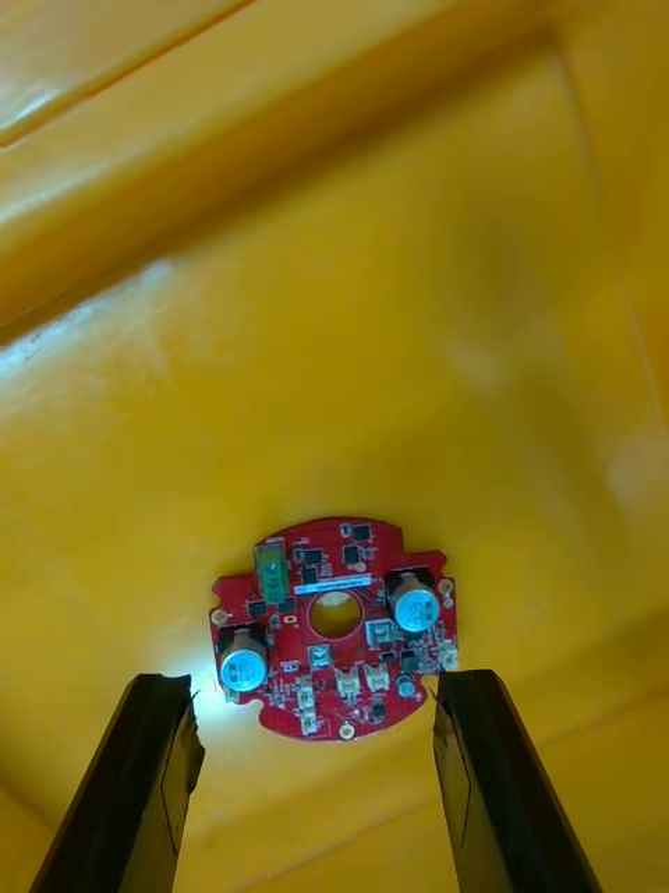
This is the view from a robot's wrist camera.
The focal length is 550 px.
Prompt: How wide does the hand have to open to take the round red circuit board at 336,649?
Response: approx. 9.2 cm

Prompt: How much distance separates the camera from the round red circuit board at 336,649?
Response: approx. 20.5 cm

